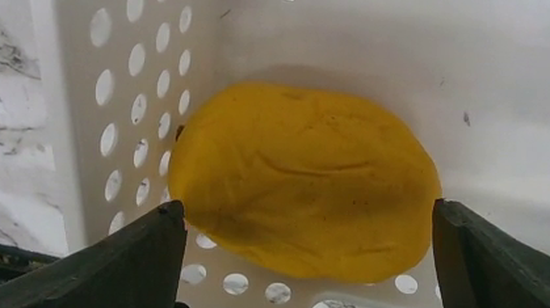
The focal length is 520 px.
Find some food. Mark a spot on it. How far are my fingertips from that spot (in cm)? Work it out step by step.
Where the fingertips would meet: pixel (310, 212), depth ≈ 14.9 cm
Food: pixel (307, 181), depth ≈ 14.9 cm
Forward = object depth - fingertip depth = 14.9 - 14.9 = 0.0 cm
Right of the fingertips ≈ -0.1 cm
Down from the fingertips ≈ -0.9 cm
Distance = sqrt(forward^2 + right^2 + down^2) = sqrt(0.0^2 + (-0.1)^2 + (-0.9)^2) = 0.9 cm
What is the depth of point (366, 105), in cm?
16.2
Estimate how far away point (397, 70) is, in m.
0.181
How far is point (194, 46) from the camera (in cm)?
17.1
